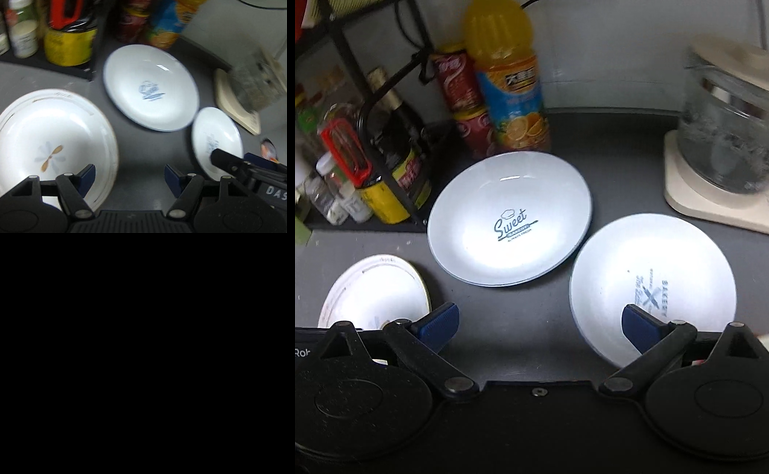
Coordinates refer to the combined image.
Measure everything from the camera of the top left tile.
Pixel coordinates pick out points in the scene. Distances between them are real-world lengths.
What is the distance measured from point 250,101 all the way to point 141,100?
0.942 ft

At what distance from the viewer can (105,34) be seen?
354 millimetres

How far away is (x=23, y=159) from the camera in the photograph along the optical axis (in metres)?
0.181

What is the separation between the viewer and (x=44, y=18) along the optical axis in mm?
206

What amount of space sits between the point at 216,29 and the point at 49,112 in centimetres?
44.3

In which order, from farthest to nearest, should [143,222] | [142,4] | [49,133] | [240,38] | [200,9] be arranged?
[240,38]
[200,9]
[142,4]
[49,133]
[143,222]

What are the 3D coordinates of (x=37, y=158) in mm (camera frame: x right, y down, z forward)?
(-155, 60, 191)

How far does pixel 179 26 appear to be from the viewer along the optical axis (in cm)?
29.5

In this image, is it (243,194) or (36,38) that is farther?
(36,38)

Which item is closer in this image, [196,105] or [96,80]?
[96,80]

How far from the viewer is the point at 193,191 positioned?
7.6 cm

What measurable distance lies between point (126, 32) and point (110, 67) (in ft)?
0.394

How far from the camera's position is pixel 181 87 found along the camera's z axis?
34.1 centimetres

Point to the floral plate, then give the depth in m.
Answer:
(50,145), 0.208 m

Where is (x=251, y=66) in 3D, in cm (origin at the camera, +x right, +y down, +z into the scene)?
(26.7, -12.8, 31.9)

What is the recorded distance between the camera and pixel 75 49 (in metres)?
0.220

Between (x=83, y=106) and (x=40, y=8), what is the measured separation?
0.196 meters

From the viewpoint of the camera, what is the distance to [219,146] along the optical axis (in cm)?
34.3
